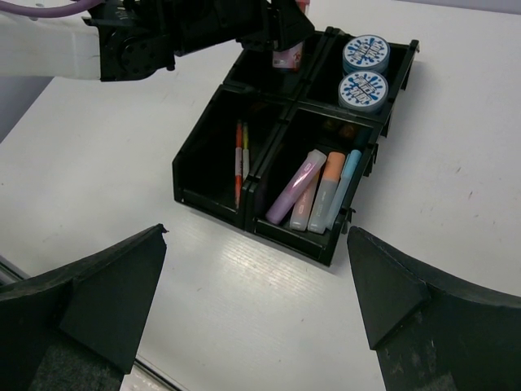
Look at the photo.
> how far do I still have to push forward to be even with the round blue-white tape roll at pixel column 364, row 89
Approximately 0.294 m.
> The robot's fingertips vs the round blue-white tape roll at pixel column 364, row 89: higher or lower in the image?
Lower.
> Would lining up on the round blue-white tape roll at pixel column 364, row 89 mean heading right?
yes
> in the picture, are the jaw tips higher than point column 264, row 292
Yes.
